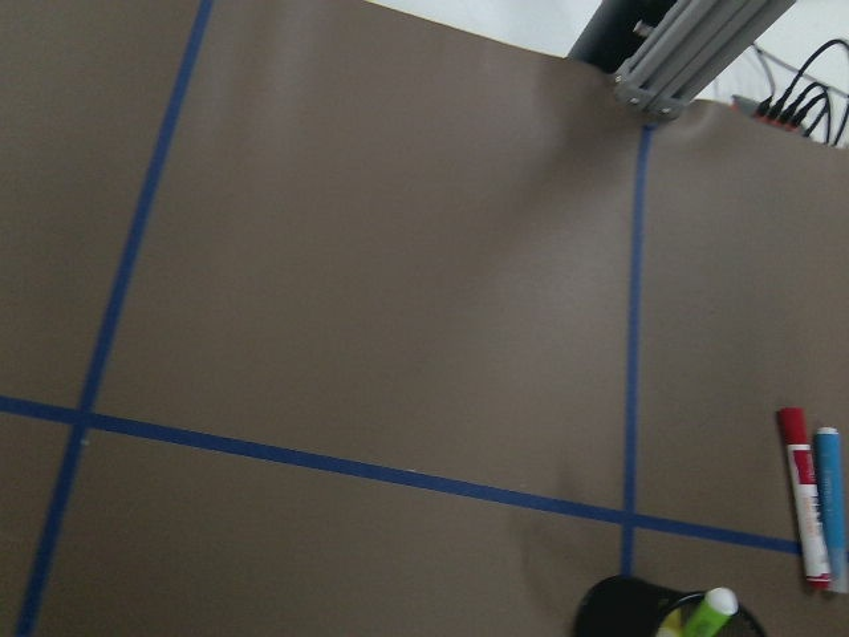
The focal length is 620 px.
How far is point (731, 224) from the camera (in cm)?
55.9
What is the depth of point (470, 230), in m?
0.51
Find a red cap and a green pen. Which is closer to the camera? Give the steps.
Red cap: pixel (791, 417), depth ≈ 52.2 cm
Green pen: pixel (718, 607), depth ≈ 39.4 cm
Comparison: 39.4 < 52.2
Answer: green pen
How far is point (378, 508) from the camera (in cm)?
44.2
